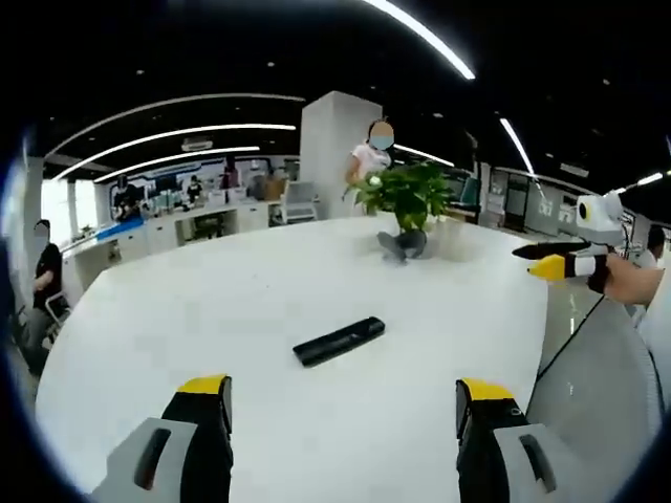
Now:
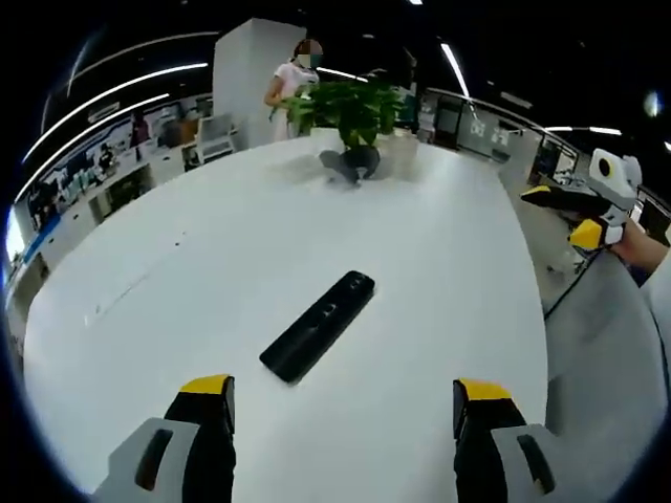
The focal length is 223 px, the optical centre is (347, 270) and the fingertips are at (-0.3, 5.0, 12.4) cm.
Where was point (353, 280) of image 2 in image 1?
[372, 322]
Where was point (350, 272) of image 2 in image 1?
[371, 317]
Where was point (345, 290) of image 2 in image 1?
[366, 327]
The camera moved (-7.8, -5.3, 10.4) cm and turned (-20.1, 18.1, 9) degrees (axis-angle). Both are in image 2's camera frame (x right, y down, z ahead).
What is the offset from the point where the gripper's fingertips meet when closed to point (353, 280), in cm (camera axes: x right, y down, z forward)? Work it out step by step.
Same point in image 1: (372, 322)
Lens distortion: small
Without the rotation = (372, 322) rotated by (20.1, -18.1, -9) degrees = (302, 244)
Parallax in x = 302 - 353 = -51 px
Pixels from centre = 302 - 347 = -45 px
Depth = (focal length * move right - pixels from centre * move ahead) / parallax = (223 * (-7.8) - (-45) * 10.4) / (-51) = (-1739.4 - (-468)) / (-51) = -1271.4 / (-51) = 24.9 cm
Right of the camera = (x - centre x) * depth / focal length = (353 - 347) * 24.9 / 223 = 0.7 cm
Down from the camera = (y - centre y) * depth / focal length = (280 - 270) * 24.9 / 223 = 1.1 cm
Offset = (right, down, depth) - fingertips = (0.7, 1.1, 24.9) - (-0.3, 5.0, 12.4) = (1.0, -3.9, 12.5) cm
If I closed now, would that point be between the fingertips? no
